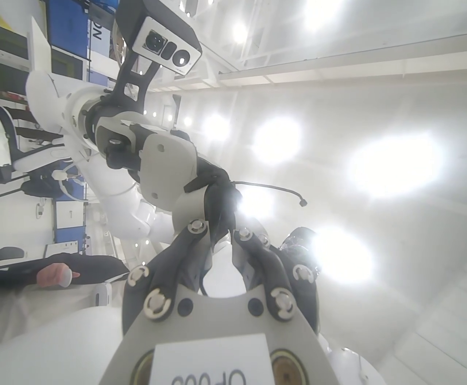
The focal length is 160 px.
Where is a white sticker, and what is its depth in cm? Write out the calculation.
Pixel: (240, 360)
Endpoints: (153, 359), (270, 359)
Span in pixels = 270 - 153 = 117 px
True span ≈ 3.4 cm
Distance from the camera = focal length · true span / span in pixels = 160 · 3.4 / 117 = 4.6 cm
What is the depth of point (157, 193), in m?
0.14
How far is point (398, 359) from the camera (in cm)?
360.8
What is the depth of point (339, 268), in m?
4.17
